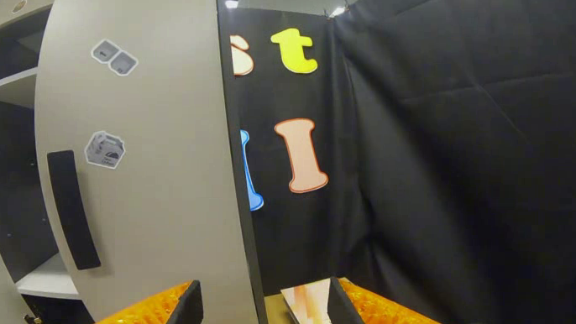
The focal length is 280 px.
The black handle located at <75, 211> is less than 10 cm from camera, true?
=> No.
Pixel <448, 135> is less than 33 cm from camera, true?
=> No.
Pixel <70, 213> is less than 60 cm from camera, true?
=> Yes.
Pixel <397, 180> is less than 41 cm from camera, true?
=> No.
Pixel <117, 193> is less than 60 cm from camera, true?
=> Yes.
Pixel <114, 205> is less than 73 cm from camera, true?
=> Yes.
